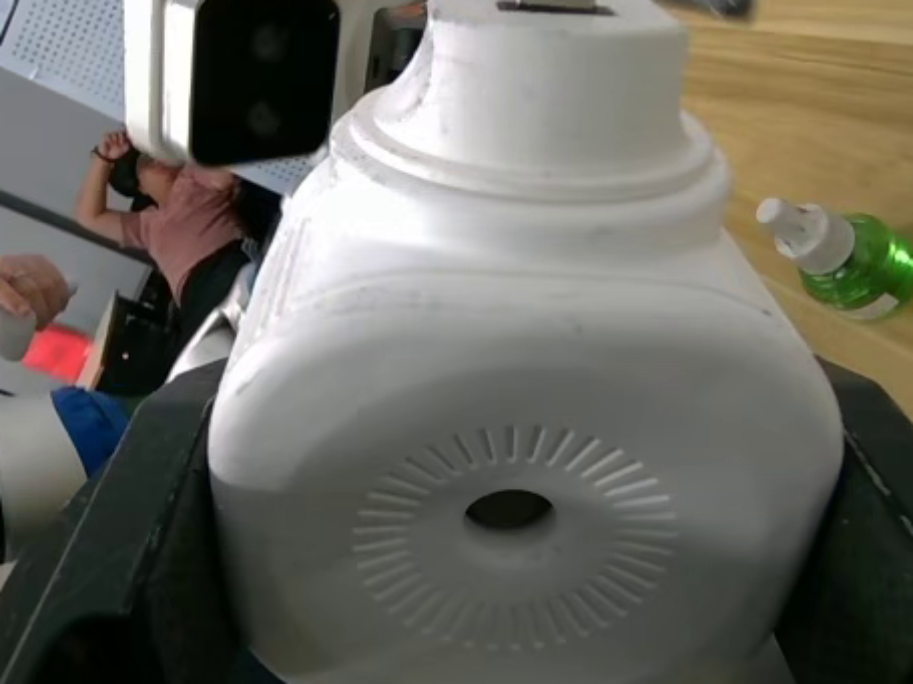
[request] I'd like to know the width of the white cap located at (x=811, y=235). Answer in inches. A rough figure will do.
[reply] 1 inch
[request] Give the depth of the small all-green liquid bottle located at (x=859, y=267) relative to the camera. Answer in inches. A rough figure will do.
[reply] 13 inches
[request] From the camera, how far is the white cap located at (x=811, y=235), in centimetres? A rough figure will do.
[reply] 33 centimetres
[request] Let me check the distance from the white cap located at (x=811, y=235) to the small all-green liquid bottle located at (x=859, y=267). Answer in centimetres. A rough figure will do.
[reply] 3 centimetres
